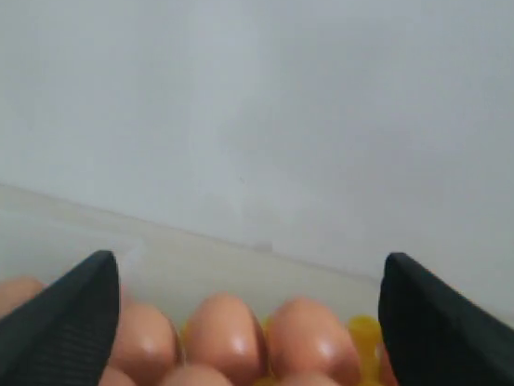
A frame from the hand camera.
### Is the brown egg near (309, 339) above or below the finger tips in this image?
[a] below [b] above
[a] below

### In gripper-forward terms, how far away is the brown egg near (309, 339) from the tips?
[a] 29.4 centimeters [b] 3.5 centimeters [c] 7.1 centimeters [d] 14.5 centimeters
[c] 7.1 centimeters

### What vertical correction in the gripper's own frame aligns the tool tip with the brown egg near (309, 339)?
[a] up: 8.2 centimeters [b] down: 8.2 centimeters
[b] down: 8.2 centimeters

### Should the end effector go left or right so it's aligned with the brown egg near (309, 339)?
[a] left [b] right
[b] right

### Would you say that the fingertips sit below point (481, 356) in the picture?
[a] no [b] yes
[a] no

